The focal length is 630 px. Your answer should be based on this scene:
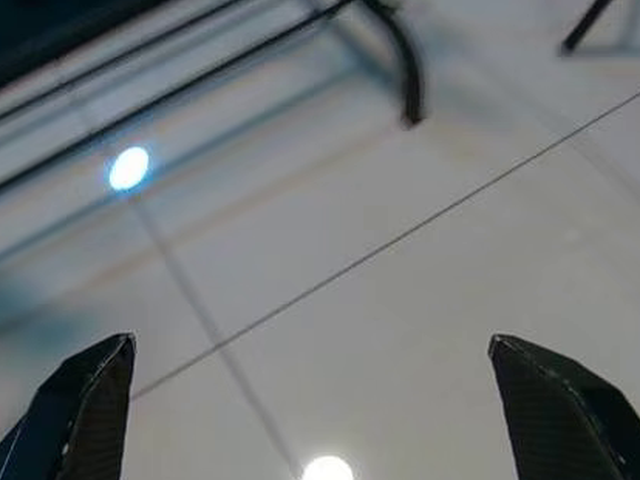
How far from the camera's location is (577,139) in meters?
0.915

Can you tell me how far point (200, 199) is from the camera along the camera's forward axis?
0.907 metres

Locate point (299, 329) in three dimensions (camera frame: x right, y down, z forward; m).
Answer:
(-0.027, 0.112, 0.787)

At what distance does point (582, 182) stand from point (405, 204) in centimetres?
23.5

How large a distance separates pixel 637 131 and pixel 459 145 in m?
0.239

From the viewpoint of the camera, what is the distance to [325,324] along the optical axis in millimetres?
789

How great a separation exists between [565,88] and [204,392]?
0.676 metres

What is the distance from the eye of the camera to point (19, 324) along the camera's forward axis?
82.2cm

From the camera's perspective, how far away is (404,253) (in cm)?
83.7

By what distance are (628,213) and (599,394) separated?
2.774 feet

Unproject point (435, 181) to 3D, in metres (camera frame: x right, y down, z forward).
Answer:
(0.158, -0.081, 0.894)

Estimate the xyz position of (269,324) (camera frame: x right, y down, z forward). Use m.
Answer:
(-0.065, 0.108, 0.793)

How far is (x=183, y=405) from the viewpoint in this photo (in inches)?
29.18

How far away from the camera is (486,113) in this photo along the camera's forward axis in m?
0.950

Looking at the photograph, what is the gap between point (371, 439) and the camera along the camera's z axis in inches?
27.75

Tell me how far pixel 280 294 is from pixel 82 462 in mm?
739

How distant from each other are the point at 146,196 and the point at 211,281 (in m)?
0.187

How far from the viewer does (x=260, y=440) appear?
710mm
